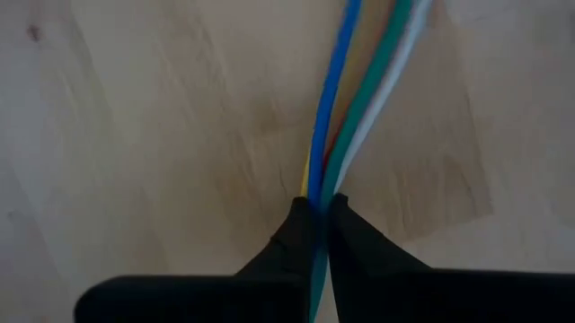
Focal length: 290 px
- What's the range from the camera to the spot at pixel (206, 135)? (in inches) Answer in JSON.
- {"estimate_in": 4.0}
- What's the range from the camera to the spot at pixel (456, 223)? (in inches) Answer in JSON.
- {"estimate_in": 4.1}
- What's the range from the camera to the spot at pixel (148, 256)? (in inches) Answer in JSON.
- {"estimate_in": 4.2}
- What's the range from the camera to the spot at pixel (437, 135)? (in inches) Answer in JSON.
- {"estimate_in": 3.9}
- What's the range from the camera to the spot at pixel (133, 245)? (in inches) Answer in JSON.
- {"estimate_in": 4.2}
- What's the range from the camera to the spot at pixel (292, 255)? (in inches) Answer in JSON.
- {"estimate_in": 2.5}
